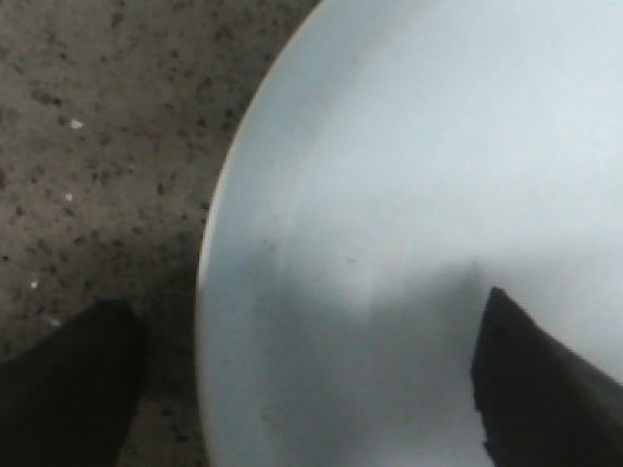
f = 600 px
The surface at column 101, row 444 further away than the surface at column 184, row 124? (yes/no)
no

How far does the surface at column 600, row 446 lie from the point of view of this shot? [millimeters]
78 mm

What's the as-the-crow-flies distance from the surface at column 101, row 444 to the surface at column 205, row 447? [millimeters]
25 mm

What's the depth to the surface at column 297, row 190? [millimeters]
125 mm

